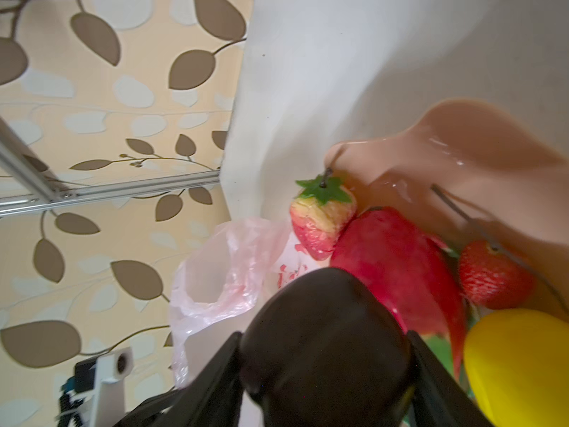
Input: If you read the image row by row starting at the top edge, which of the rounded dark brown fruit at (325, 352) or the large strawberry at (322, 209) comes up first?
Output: The large strawberry
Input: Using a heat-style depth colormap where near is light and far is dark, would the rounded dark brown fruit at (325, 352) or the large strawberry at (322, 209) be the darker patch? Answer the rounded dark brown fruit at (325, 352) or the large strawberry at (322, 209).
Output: The large strawberry
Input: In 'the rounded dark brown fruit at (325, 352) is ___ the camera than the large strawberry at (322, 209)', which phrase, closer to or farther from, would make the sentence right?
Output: Closer to
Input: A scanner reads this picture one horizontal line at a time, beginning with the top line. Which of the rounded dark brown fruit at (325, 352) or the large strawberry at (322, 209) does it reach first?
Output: The large strawberry
